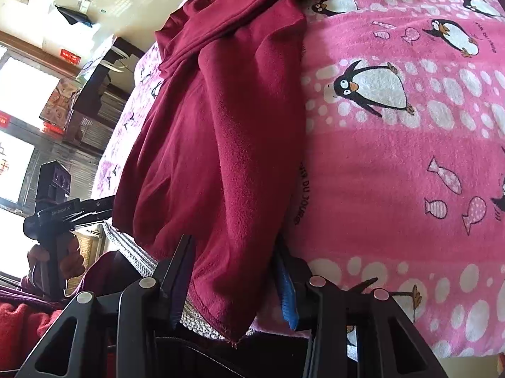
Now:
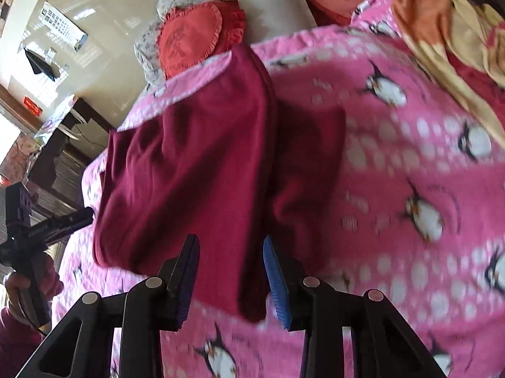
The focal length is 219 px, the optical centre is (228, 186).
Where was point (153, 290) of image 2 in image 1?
on the gripper
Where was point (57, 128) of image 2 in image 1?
[99, 64]
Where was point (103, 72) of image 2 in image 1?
[141, 9]
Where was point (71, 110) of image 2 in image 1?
[112, 47]
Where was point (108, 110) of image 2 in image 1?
[149, 44]
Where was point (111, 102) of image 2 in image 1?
[151, 36]
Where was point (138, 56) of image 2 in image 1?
out of view
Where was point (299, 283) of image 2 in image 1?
on the gripper
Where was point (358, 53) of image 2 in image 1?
out of view
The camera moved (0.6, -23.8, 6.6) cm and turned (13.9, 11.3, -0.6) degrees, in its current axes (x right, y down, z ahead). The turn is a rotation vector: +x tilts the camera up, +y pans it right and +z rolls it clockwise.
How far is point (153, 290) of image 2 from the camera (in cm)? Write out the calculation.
In image 1: it moves with the camera, so can't triangulate
Depth ≈ 7.5 cm
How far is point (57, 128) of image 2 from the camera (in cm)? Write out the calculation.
In image 1: (99, 64)
Lens distortion: too large to triangulate
Depth ≈ 126.5 cm
